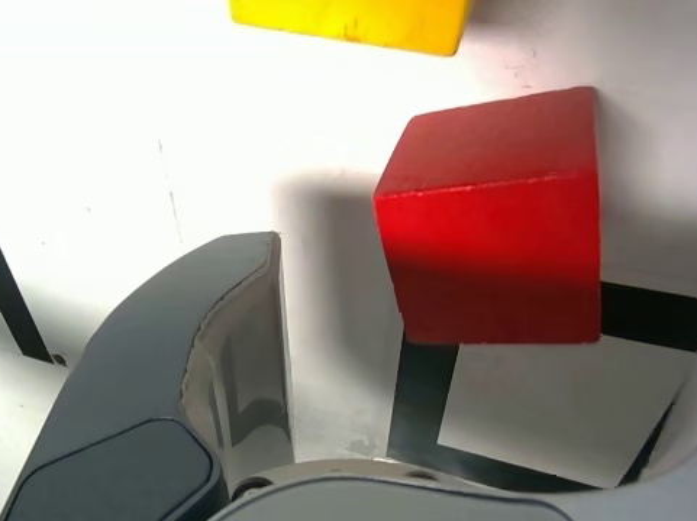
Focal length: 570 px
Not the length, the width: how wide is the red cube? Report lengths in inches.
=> 1.6 inches
